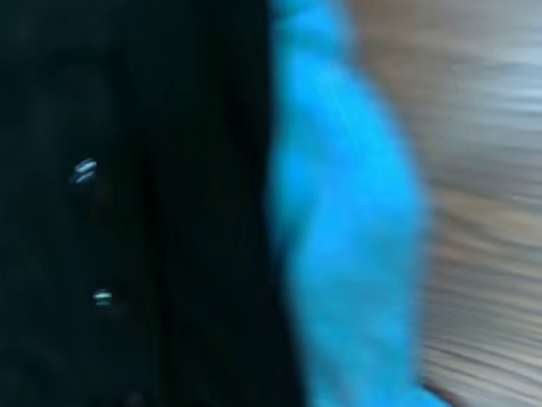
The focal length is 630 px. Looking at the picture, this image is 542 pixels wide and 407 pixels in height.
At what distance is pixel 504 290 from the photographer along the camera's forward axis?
0.663 ft

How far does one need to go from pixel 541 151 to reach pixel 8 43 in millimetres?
164

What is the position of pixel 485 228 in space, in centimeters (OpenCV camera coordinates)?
(7.0, 0.8, 19.9)

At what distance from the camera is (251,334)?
21.0cm

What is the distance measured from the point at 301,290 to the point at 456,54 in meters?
0.09

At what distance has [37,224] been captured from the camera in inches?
8.17

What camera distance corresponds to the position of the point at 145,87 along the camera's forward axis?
7.58 inches

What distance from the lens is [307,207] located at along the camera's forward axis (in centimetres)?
20.5

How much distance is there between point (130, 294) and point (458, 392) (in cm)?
11.8

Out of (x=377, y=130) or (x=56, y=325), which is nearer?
(x=377, y=130)

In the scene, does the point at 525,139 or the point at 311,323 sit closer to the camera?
the point at 525,139

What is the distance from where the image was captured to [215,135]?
0.20m

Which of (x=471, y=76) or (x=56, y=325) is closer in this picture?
(x=471, y=76)

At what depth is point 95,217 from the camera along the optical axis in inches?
8.01

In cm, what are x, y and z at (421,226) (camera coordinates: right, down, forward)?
(5.0, 0.8, 20.4)

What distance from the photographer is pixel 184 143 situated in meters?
0.20

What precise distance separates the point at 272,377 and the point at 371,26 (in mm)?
120

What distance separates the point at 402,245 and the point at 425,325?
3.0 cm

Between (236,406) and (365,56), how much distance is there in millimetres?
124

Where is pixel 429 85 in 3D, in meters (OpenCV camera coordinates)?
(0.049, -0.036, 0.195)

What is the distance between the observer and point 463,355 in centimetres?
21.0
